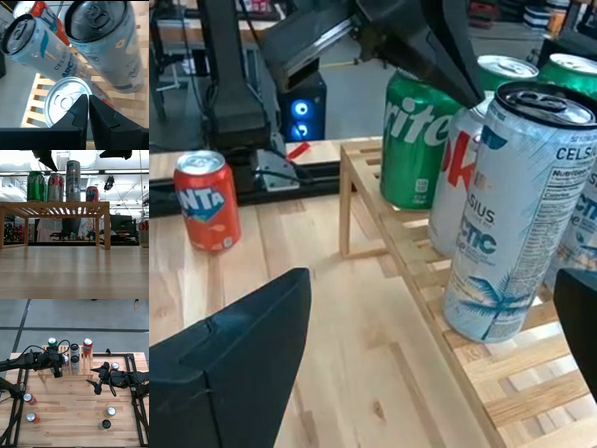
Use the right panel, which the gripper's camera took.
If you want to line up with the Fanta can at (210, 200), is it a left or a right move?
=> left
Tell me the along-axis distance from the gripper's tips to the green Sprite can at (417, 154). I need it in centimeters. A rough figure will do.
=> about 23 cm
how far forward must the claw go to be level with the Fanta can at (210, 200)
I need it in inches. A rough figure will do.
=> about 14 in
